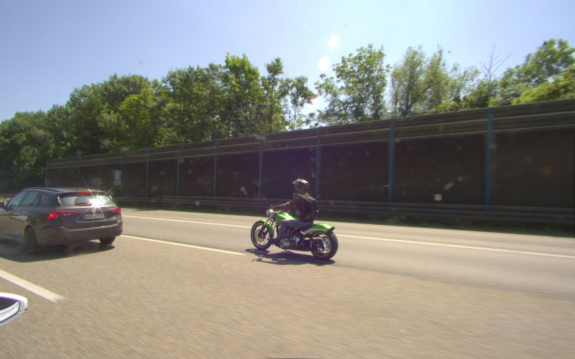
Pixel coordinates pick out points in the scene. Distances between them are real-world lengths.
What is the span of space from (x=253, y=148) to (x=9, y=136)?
68.1 meters

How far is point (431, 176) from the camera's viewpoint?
13436mm

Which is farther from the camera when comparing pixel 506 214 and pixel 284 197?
pixel 284 197

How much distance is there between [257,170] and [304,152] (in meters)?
3.51

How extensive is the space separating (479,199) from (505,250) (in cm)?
581

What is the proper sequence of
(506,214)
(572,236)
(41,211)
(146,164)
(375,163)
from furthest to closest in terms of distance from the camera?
1. (146,164)
2. (375,163)
3. (506,214)
4. (572,236)
5. (41,211)

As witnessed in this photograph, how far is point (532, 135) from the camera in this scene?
11644mm

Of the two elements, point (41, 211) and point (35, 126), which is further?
point (35, 126)

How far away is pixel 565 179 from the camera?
11071mm

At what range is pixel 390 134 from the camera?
47.9 feet

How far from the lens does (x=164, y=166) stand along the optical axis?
23.8 metres

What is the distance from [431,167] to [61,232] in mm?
13599

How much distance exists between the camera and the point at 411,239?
8.87 m

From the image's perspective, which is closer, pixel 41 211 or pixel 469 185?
pixel 41 211

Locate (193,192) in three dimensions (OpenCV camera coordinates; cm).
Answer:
(-708, 54, 2194)

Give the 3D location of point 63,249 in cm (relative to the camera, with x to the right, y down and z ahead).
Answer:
(-543, 151, 710)

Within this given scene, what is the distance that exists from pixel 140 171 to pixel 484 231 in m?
25.1

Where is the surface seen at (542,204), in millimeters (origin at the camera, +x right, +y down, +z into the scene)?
(9864, 737, 11391)

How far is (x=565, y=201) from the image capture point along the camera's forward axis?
11053 millimetres

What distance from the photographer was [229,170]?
20.1 meters

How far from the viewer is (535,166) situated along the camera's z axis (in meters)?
11.6

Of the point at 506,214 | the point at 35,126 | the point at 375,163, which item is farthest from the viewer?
the point at 35,126

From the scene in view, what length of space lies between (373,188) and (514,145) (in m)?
5.95
